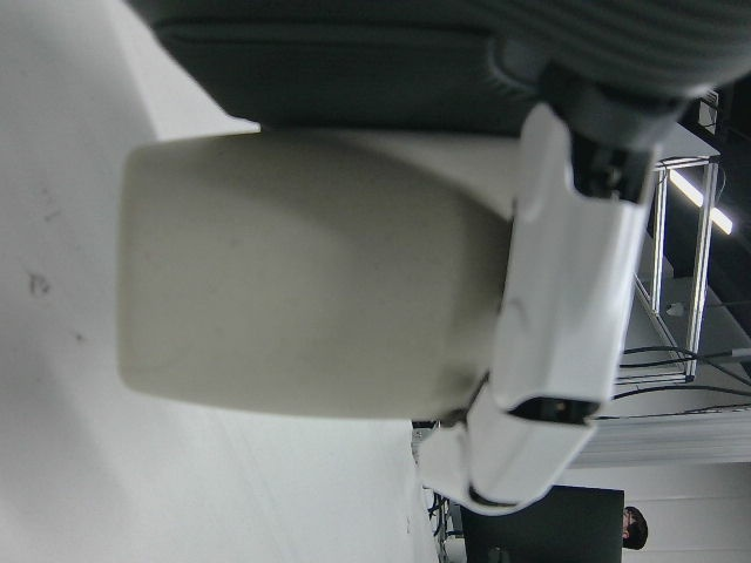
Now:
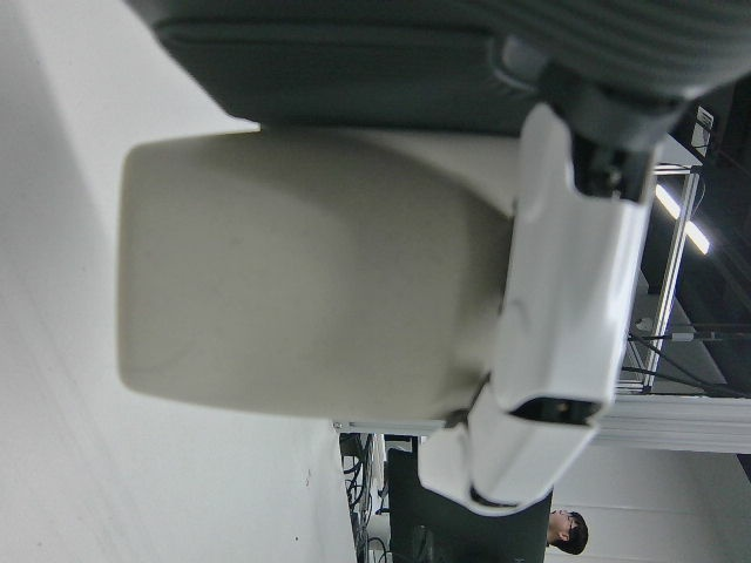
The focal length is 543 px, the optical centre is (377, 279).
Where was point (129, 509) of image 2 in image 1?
out of view
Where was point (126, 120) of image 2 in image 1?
hidden
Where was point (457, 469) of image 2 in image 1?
on the gripper
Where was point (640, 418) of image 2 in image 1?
[713, 437]
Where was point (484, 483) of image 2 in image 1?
on the gripper
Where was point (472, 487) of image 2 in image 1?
on the gripper
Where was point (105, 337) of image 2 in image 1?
[285, 452]
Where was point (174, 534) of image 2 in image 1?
out of view
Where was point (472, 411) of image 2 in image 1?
on the gripper
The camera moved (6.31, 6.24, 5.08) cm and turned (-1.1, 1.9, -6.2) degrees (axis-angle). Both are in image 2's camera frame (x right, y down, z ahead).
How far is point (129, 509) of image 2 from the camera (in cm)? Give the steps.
Match in image 1: out of view, so can't triangulate
Estimated depth: about 30.0 cm
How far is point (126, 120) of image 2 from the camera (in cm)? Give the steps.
Match in image 1: hidden, so can't triangulate
Estimated depth: about 29.5 cm
